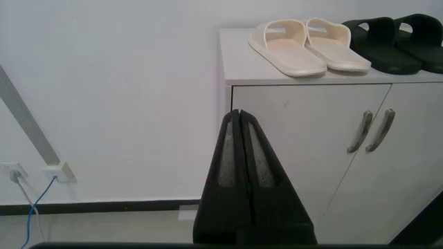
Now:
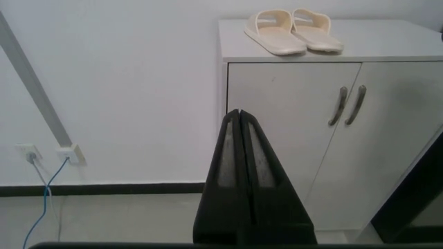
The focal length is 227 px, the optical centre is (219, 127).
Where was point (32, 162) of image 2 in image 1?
[17, 181]
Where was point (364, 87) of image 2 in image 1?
[392, 111]
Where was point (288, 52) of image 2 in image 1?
[305, 74]
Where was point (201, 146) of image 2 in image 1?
[200, 162]
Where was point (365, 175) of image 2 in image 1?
[384, 202]
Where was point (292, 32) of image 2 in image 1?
[306, 46]
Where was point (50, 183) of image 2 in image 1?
[37, 202]
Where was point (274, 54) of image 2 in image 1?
[288, 76]
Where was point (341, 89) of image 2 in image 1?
[365, 113]
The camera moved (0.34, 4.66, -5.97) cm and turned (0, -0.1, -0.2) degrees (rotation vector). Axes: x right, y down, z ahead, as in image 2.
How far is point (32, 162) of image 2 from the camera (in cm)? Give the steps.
Same point in image 1: (17, 181)
Lens distortion: small
With the camera's turn undone = (17, 181) rotated by (0, 0.1, 0.2) degrees = (18, 180)
Disparity in y = 180 - 162 = 18 px
Pixels from centre = 180 - 127 = 53 px
Depth = (focal length * move down - pixels from centre * move ahead) / disparity = (227 * 4.66 - 53 * (-5.97)) / 18 = (1057.82 - (-316.41)) / 18 = 1374.23 / 18 = 76.3 cm
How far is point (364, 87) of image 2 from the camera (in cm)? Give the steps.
Same point in image 1: (392, 111)
Lens distortion: small
With the camera's turn undone = (392, 111) rotated by (0, 0.1, 0.2) degrees = (393, 112)
Disparity in x = 393 - 364 = 29 px
Pixels from centre = 393 - 219 = 174 px
Depth = (focal length * move right - pixels from centre * move ahead) / disparity = (227 * 0.34 - 174 * (-5.97)) / 29 = (77.18 - (-1038.78)) / 29 = 1115.96 / 29 = 38.5 cm
